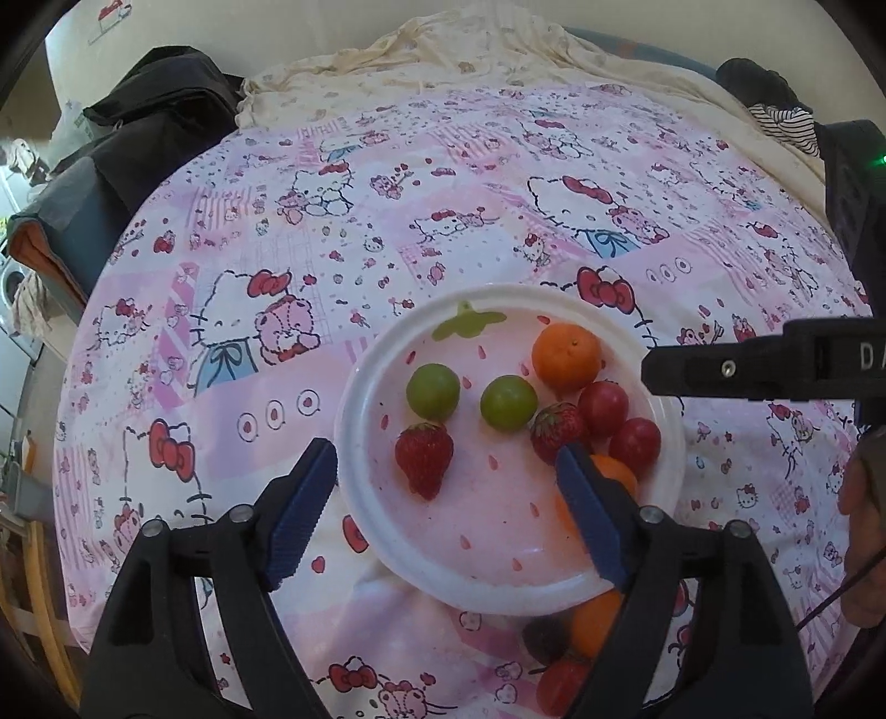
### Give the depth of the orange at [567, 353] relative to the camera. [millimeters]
186 mm

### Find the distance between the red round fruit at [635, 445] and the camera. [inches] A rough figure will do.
6 in

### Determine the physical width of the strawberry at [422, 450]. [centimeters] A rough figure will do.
3 cm

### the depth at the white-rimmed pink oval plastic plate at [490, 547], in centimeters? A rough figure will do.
15 cm

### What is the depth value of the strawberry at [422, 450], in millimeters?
167 mm

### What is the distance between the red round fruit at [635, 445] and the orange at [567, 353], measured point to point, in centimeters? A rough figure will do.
7 cm

